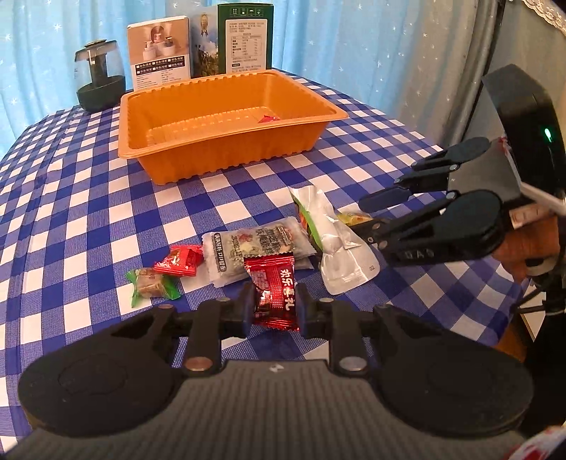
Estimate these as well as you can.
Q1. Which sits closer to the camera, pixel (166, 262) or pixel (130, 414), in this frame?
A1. Pixel (130, 414)

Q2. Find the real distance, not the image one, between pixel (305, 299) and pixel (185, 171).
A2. ~22.5 cm

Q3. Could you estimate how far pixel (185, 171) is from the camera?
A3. ~28.2 cm

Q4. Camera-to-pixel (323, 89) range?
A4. ~56.5 cm

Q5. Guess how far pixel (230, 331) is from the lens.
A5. ~9.1 cm

